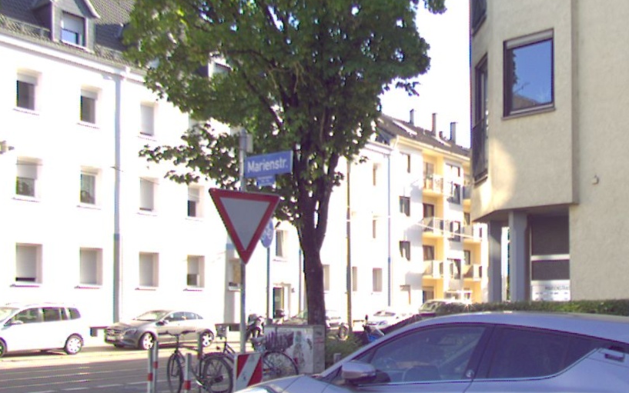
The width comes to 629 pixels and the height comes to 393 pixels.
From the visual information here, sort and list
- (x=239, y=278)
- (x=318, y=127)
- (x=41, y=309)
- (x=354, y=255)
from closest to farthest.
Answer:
(x=318, y=127) < (x=41, y=309) < (x=239, y=278) < (x=354, y=255)

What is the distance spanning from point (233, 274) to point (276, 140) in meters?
23.5

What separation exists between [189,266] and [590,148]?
83.9 feet

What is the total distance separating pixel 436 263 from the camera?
52.1 meters

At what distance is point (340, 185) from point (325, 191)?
2.14ft

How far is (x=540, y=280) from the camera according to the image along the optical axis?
1476cm

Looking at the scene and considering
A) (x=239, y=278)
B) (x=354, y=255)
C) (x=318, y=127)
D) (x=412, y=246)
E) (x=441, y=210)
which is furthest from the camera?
(x=441, y=210)

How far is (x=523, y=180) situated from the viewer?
12.2 meters

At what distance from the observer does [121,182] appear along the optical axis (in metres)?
32.2

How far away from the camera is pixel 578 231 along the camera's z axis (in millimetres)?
14254

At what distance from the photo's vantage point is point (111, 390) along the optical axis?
14.8 metres

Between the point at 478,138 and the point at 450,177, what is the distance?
40.4m

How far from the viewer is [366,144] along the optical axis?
17.0m

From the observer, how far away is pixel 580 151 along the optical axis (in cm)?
1169

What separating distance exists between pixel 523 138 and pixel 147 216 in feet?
76.5

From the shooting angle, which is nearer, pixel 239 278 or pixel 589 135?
pixel 589 135

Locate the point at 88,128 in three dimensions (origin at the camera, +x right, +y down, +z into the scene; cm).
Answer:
(-864, -246, 3145)

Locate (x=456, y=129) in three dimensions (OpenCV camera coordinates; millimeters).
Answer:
(11809, -5291, 63167)

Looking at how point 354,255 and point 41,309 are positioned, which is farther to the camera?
point 354,255

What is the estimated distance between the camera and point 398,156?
48.6 m

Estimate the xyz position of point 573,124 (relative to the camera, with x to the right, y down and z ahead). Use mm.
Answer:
(4014, -1077, 11658)

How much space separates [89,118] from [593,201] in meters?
26.4

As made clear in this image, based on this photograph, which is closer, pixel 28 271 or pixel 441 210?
pixel 28 271
